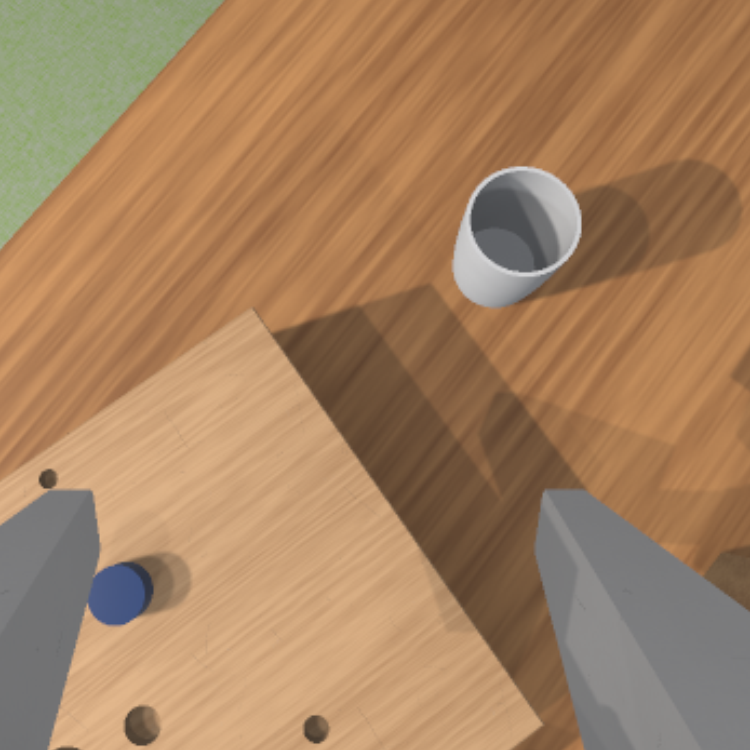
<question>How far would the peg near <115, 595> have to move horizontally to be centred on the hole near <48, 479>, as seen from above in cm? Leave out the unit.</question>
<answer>4.3</answer>
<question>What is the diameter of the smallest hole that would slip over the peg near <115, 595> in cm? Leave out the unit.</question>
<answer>1.7</answer>
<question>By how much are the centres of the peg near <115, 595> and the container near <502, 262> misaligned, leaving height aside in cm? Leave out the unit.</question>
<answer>17.1</answer>
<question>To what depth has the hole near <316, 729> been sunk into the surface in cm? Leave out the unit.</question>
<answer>0.6</answer>
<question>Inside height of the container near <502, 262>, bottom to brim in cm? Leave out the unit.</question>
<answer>5.7</answer>
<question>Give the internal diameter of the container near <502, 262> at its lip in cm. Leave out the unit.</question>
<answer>3.4</answer>
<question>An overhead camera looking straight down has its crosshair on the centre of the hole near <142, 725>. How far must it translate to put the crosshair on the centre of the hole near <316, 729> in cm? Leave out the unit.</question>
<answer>5.2</answer>
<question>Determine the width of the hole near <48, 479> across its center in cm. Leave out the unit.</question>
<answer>0.6</answer>
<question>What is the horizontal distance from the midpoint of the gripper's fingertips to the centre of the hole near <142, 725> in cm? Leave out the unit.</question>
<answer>8.7</answer>
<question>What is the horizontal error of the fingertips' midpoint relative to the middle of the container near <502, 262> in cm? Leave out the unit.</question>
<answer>10.7</answer>
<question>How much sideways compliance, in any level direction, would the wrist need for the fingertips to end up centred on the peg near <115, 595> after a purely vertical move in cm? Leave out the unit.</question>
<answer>7.0</answer>
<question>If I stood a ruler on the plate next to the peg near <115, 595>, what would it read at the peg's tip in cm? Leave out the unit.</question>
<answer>1.0</answer>
